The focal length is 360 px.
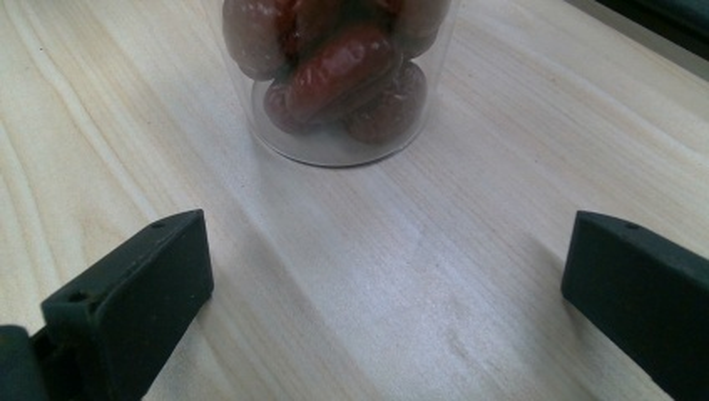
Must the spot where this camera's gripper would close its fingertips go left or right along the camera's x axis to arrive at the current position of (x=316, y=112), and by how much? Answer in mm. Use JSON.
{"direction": "left", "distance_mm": 19}

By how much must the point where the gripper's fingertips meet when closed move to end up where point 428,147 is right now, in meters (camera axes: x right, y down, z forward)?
(0.015, -0.023, 0.005)

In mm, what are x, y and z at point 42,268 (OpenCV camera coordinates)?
(-85, 19, 99)

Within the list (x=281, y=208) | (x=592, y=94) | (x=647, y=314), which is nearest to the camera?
(x=647, y=314)

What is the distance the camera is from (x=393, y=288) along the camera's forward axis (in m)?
0.097

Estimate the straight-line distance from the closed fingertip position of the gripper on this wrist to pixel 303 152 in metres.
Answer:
0.032

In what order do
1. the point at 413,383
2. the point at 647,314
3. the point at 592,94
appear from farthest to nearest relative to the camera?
the point at 592,94
the point at 413,383
the point at 647,314

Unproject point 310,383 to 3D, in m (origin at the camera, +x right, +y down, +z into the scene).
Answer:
(-0.010, 0.044, 0.086)

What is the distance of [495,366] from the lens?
3.46 inches

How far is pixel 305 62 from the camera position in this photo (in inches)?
3.45

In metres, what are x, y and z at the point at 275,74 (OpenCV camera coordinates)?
(-0.020, -0.032, 0.092)

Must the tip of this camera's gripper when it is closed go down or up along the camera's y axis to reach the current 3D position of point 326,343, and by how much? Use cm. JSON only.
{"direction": "down", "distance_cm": 2.9}

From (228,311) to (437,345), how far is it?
54 mm

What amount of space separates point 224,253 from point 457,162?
0.245ft

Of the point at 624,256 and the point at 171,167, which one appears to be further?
the point at 171,167

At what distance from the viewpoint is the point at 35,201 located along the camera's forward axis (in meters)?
0.108

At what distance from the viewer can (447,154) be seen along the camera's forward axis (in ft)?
0.380

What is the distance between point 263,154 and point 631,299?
0.100 meters

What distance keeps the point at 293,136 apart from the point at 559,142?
8.6 centimetres

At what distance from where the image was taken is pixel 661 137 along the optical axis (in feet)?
0.390

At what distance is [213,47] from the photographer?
0.453 ft

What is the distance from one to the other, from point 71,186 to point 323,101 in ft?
0.273

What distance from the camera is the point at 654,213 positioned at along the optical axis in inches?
4.20

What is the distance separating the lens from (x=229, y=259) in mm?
100

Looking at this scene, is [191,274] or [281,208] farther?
[281,208]
